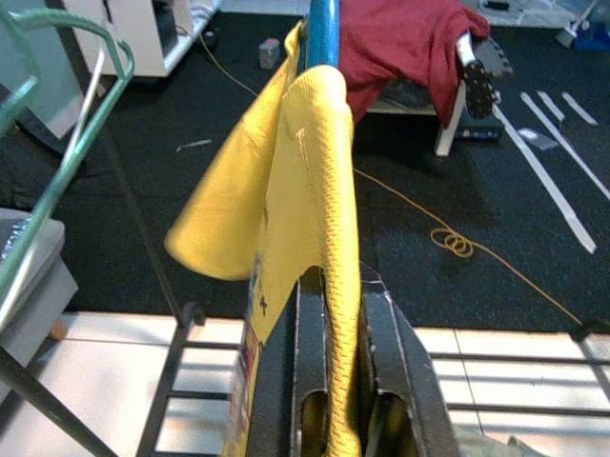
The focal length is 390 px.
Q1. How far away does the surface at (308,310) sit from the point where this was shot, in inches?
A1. ~3.0 in.

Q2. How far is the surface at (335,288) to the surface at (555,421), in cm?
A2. ~103.9 cm.

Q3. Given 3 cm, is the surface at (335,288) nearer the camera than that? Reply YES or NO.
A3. NO.

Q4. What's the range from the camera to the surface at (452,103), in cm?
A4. ~117.2 cm.

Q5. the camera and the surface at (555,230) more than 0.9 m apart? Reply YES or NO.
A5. YES.

